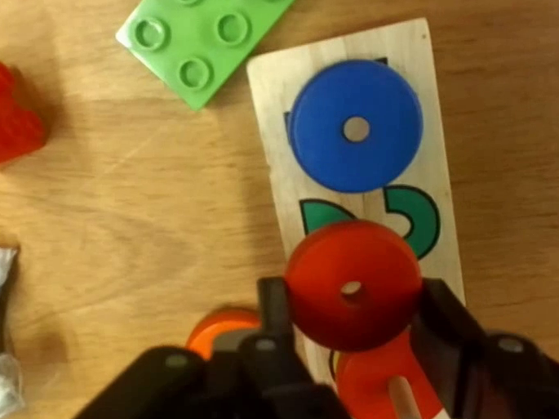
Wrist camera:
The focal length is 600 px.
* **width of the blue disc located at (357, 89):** 3.7 cm.
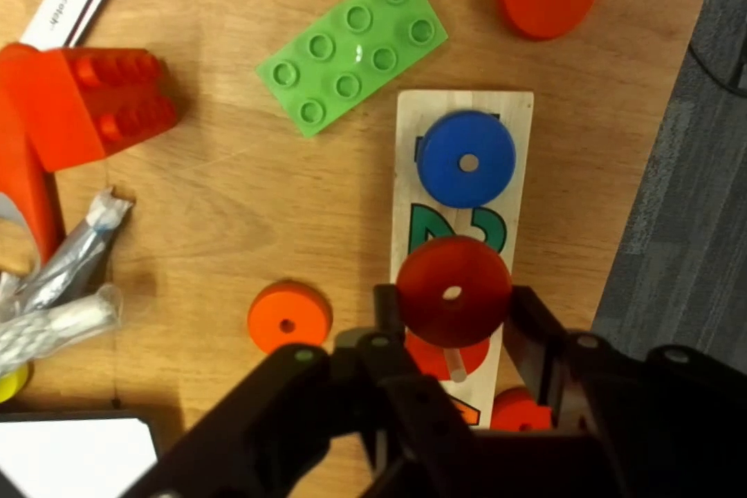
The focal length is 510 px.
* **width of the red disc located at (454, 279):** 3.5 cm.
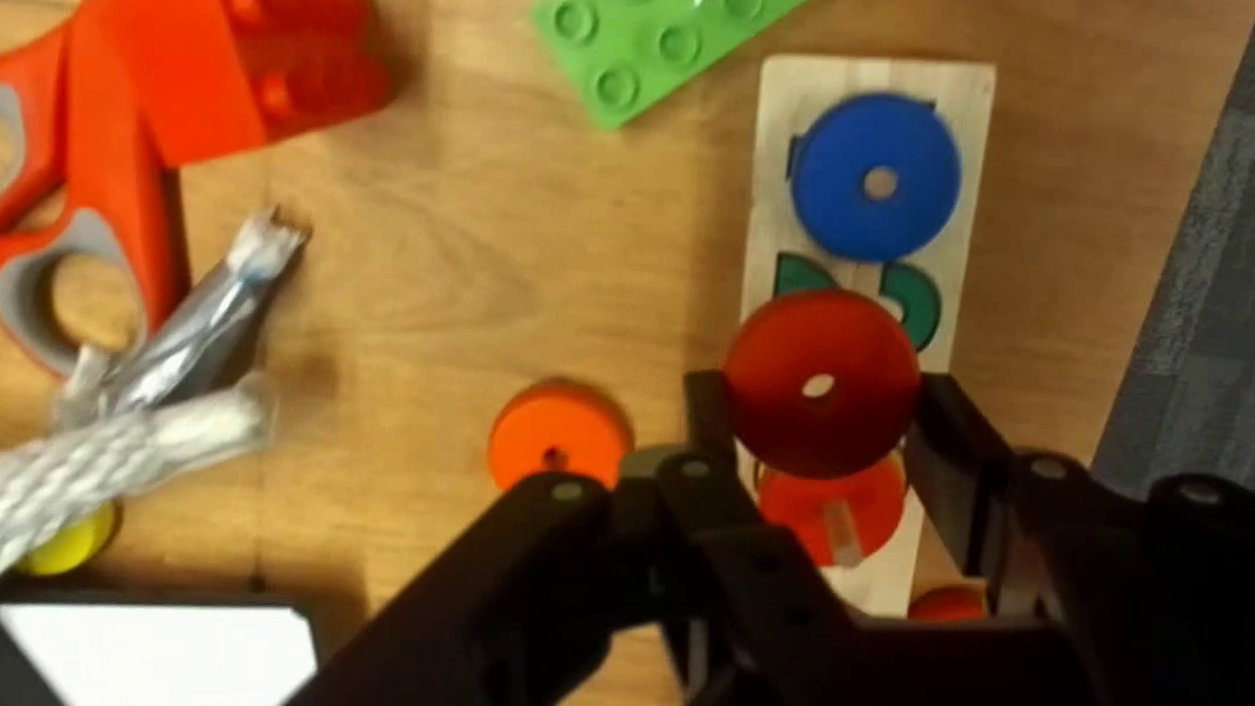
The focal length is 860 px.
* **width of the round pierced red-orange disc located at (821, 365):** 3.6 cm.
